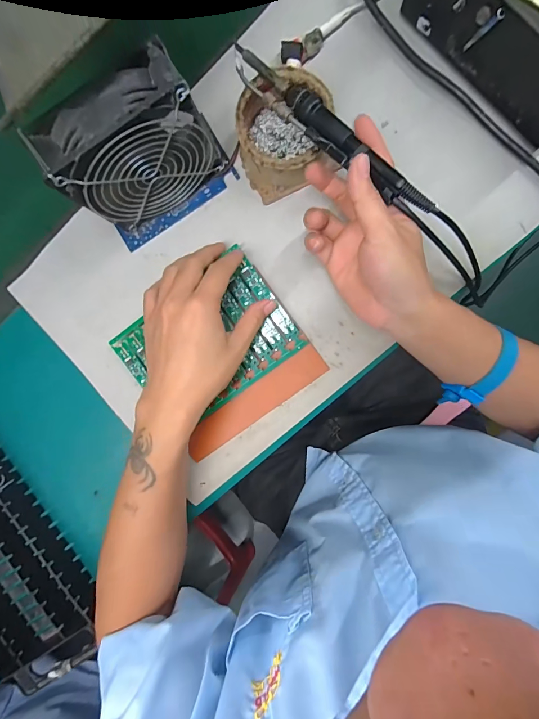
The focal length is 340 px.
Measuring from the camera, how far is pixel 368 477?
0.384 m

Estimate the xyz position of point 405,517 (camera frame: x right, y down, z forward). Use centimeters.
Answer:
(12.5, 14.5, 31.4)

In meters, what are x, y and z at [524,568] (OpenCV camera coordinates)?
(0.160, 0.131, 0.214)

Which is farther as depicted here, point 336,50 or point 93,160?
point 336,50

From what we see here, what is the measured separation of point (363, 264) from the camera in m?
0.275

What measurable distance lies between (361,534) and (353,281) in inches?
9.53

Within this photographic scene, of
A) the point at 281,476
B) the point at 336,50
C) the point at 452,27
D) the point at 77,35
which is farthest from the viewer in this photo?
the point at 281,476

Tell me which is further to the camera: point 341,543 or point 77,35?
point 341,543

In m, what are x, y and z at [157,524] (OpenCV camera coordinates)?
(-0.096, 0.142, 0.296)

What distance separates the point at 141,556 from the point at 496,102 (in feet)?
1.641

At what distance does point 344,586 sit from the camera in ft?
0.933

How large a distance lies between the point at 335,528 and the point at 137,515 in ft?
0.643

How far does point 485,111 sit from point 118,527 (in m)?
0.492

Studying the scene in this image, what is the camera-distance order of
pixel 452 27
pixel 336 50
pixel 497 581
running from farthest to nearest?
1. pixel 336 50
2. pixel 452 27
3. pixel 497 581

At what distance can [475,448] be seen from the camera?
337 millimetres

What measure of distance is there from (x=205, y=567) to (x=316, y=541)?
1.031 metres

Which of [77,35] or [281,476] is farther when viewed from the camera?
[281,476]

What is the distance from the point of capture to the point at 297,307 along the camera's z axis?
1.149 feet

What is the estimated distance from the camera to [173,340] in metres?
0.278

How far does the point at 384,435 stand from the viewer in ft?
1.441

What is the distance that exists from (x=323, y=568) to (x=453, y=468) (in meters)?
0.155

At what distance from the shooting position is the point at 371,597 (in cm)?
25.9

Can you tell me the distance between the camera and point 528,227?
31.8 cm
